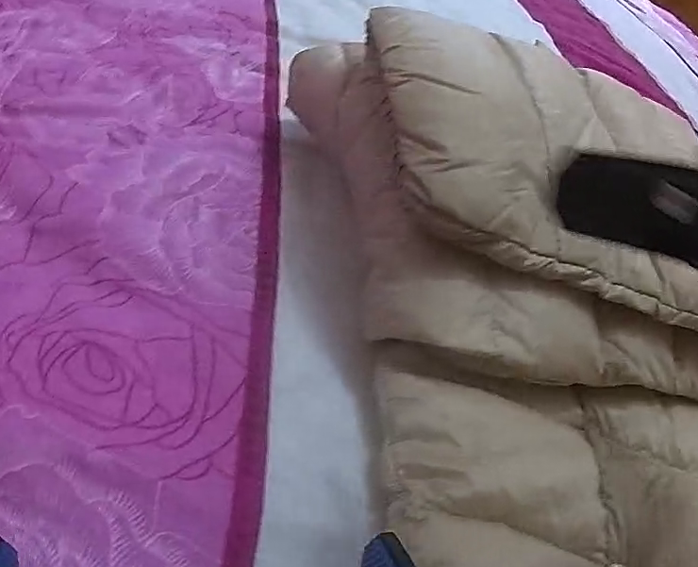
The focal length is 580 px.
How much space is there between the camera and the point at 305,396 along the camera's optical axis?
183mm

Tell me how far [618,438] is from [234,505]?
14.2 centimetres

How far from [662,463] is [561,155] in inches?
4.65

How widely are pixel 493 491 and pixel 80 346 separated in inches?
5.29

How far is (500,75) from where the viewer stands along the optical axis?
0.206 metres

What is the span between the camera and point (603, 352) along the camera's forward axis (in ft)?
0.635

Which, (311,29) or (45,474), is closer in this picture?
(45,474)

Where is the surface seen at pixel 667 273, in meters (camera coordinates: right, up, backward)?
(0.123, 0.010, -0.200)

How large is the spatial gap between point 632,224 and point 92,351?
0.155 metres

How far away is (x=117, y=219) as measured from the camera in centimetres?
21.3

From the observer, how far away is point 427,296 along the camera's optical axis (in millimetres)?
183

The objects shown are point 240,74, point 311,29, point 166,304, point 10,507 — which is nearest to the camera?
point 10,507

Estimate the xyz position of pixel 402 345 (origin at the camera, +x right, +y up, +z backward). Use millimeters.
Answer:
(17, -19, -188)

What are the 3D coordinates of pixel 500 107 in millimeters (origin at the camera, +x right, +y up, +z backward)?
(55, 62, -195)

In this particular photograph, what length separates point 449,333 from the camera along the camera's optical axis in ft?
0.590

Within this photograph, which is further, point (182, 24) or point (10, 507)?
point (182, 24)

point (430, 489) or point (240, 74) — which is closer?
point (430, 489)

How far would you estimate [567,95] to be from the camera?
8.76 inches

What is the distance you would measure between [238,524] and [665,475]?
0.162 metres

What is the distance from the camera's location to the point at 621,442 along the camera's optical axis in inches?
7.68

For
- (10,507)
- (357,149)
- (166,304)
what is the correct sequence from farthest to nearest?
(357,149) > (166,304) > (10,507)

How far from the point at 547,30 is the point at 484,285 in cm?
51.7

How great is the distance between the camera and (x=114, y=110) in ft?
0.859
